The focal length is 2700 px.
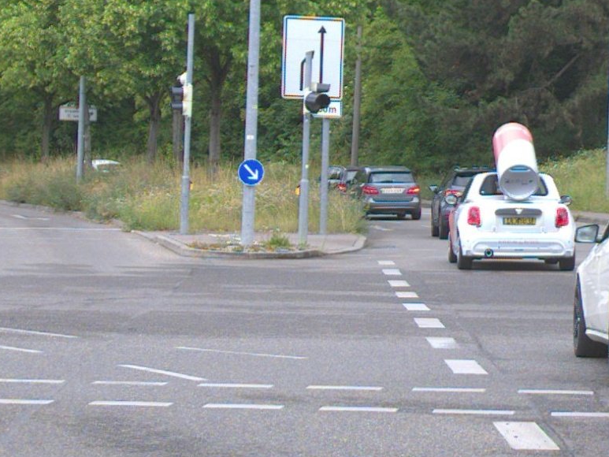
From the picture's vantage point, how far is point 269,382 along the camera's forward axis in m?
18.4

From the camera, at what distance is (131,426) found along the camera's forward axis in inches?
596

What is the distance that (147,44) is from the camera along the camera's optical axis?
61.8m

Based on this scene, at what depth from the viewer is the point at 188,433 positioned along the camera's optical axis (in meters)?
14.6

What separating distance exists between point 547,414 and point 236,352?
19.0 ft

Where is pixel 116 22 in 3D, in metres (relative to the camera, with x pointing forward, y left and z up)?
(61.88, 4.30, 4.69)

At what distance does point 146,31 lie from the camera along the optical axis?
60631 millimetres

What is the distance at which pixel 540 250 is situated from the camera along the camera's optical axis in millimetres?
38147

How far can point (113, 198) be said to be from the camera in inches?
2452

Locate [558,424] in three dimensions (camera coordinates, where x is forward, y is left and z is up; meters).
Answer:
(15.55, -1.46, -1.12)

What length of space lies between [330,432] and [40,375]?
13.9 feet

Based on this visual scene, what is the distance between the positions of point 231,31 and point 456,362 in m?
41.0

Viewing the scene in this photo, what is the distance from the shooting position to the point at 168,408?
16.2m

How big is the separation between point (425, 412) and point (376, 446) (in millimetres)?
2155

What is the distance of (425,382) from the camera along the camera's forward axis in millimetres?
18576

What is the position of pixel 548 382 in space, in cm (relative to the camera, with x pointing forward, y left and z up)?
(1865, -169, -106)
